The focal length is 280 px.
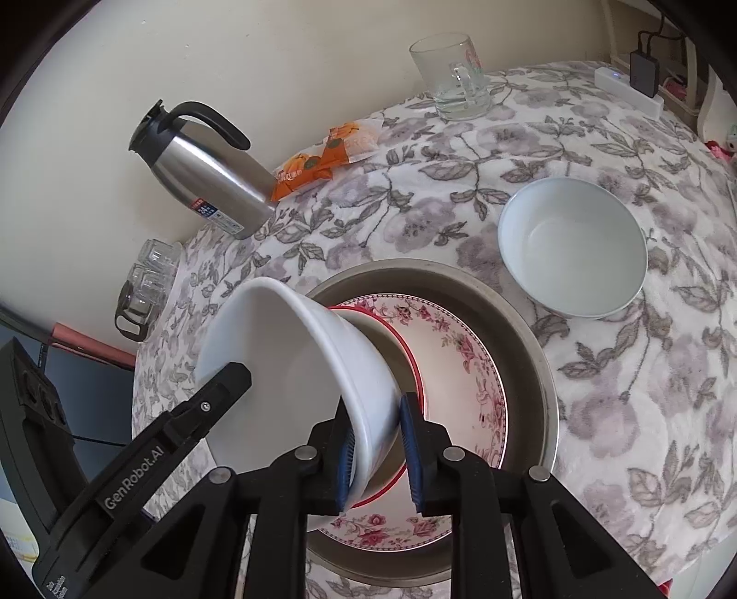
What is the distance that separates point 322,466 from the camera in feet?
0.244

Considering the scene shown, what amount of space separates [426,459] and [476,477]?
0.054 feet

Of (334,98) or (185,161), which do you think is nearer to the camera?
(185,161)

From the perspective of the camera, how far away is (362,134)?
1.041 ft

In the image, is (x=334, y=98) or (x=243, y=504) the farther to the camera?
(x=334, y=98)

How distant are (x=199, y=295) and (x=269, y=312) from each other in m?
0.426

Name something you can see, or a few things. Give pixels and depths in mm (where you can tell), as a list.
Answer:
- steel pan (530, 341): 141 mm
- pale round bowl (571, 249): 174 mm
- square bowl (294, 368): 153 mm
- rose plate (465, 382): 175 mm
- glass mug (456, 78)
- red-rimmed bowl (406, 363)

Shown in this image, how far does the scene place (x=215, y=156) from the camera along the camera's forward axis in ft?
1.009

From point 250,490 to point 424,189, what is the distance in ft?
1.006

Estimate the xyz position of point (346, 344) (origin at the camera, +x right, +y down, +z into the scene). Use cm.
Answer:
(-1.0, 0.7, 9.9)

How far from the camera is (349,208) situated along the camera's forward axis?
0.324 meters

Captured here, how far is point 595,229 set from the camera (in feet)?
0.527

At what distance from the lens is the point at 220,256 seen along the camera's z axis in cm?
46.0

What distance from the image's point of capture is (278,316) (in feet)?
0.455

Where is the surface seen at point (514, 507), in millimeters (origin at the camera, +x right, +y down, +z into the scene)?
(40, 52, 61)

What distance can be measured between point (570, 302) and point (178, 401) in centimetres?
56.3

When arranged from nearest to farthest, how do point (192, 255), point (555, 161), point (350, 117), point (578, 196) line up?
point (578, 196) → point (555, 161) → point (350, 117) → point (192, 255)

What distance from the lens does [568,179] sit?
15.9 cm
